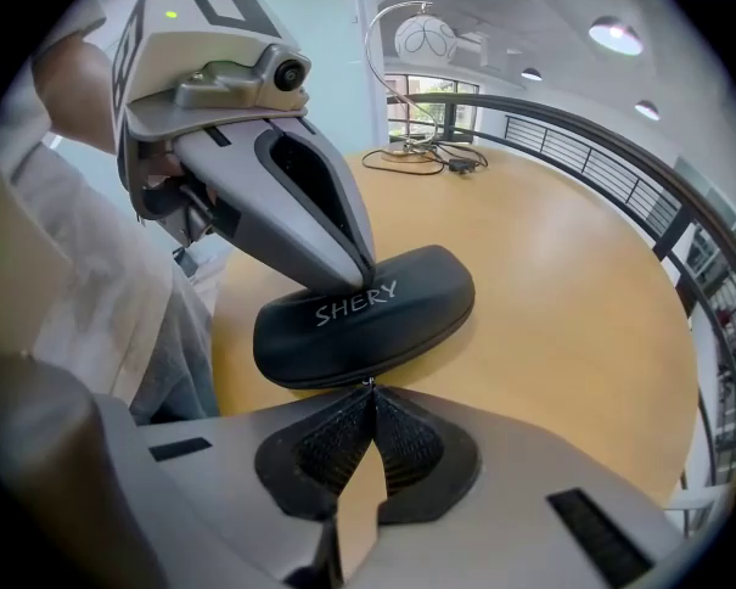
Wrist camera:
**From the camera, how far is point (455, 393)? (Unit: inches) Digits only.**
4.4

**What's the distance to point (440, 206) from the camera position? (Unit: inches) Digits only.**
10.0

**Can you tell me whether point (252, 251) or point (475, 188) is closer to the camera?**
point (252, 251)

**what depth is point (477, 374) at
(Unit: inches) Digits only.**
4.6

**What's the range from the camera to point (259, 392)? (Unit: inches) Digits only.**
5.1

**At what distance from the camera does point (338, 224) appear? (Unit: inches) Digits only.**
3.6

